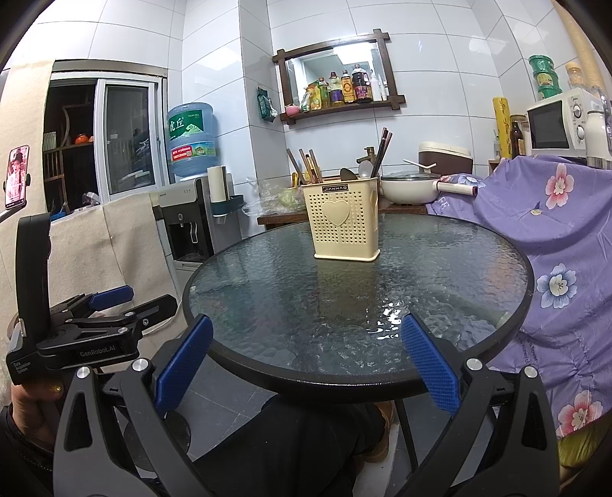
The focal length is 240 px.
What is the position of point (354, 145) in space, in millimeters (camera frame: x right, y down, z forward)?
(294, -608, 1306)

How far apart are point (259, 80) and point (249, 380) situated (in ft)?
4.781

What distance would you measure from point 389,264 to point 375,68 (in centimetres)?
132.5

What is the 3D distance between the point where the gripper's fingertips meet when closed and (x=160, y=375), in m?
0.086

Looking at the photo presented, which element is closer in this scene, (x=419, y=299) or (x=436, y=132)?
(x=419, y=299)

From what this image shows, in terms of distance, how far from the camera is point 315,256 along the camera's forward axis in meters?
0.507

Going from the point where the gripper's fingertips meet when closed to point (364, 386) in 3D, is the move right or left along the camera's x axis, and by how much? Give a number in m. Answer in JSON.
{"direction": "right", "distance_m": 0.050}

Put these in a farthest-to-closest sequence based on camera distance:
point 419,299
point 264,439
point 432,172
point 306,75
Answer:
point 306,75 → point 432,172 → point 419,299 → point 264,439

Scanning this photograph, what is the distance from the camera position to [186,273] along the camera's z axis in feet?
3.794

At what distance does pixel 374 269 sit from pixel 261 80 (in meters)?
1.319

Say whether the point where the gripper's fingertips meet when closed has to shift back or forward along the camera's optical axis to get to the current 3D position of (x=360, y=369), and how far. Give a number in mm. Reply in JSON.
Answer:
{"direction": "forward", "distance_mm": 72}

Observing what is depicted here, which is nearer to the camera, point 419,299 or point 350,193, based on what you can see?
point 419,299

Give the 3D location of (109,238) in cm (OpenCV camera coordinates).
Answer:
(-92.4, -3.9, 82.1)

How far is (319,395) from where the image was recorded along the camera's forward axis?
0.185m

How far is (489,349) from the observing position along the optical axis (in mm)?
165

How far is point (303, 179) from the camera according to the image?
1.339 meters

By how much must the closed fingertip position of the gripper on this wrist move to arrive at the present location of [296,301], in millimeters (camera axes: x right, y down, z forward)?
(-16, 46, 216)

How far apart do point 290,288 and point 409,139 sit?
4.012 ft

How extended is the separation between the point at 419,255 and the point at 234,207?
2.959 feet

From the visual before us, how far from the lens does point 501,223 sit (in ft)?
1.926

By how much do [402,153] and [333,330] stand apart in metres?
1.269

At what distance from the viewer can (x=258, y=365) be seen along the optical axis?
0.712ft

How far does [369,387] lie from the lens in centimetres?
17.4

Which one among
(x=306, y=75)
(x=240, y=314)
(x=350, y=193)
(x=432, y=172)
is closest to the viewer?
(x=240, y=314)

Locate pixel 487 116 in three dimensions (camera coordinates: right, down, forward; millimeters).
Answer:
(1088, -779, 926)

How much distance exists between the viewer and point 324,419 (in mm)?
227

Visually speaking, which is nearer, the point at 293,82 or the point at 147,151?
the point at 147,151
